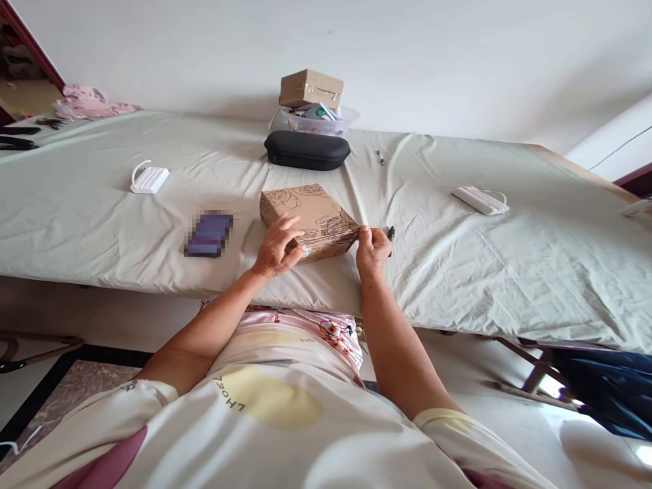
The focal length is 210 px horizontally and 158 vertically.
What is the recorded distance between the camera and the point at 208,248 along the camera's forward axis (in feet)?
1.391

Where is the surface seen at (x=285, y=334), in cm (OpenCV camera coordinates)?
(-6.9, 20.1, 35.5)

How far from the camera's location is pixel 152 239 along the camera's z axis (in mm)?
421

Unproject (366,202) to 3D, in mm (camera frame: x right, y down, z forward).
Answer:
(112, -165, 684)

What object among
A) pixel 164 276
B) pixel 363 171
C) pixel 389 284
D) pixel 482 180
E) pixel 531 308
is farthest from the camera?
pixel 482 180

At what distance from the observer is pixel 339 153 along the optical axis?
2.429ft

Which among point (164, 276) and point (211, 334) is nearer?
point (211, 334)

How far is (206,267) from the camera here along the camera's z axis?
40.3cm

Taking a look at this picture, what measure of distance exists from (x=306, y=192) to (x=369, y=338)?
14.91 inches

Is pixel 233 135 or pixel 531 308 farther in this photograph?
pixel 233 135

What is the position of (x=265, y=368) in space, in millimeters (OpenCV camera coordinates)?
(-69, 188, 234)

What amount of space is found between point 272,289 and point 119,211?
1.609ft

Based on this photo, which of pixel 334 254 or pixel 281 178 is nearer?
pixel 334 254

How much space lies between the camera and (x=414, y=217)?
678mm

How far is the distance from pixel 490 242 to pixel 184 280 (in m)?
0.753

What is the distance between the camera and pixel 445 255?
0.595m

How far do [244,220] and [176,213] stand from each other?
0.183 m

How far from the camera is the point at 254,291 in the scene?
36.3 cm

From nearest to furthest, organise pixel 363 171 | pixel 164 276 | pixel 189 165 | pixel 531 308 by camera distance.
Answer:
1. pixel 164 276
2. pixel 531 308
3. pixel 189 165
4. pixel 363 171

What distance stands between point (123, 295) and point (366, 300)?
0.951 m

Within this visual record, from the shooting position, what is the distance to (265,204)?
17.14 inches

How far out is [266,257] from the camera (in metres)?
0.380

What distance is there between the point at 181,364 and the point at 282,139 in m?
0.791
